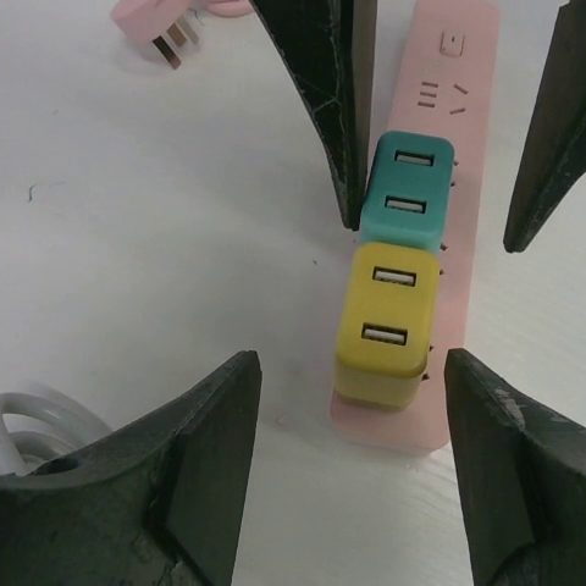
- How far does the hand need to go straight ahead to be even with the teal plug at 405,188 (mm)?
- 48 mm
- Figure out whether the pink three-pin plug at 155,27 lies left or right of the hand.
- left
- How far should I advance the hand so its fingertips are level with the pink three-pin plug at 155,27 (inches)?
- 7.1 in
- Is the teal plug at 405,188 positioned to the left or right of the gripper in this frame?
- right
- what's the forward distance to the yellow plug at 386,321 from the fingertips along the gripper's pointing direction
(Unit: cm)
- 0.6 cm
